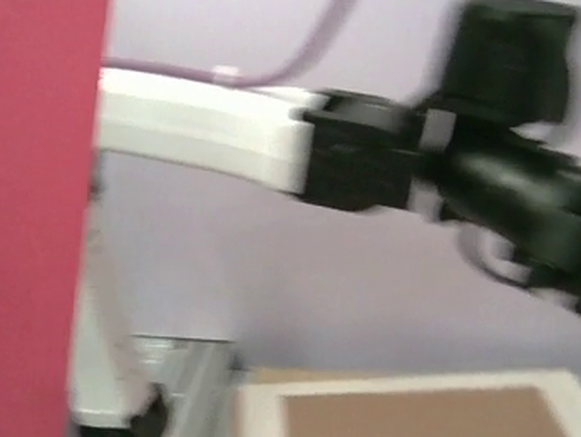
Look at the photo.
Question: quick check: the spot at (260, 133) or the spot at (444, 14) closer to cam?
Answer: The spot at (260, 133)

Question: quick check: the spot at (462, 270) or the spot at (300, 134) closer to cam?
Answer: The spot at (300, 134)

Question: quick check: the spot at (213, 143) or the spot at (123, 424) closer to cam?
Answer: The spot at (213, 143)

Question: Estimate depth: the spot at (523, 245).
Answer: 36.5 centimetres

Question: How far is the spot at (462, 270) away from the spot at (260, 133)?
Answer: 47.9 centimetres

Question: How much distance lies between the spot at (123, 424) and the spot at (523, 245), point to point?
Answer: 36.5 centimetres

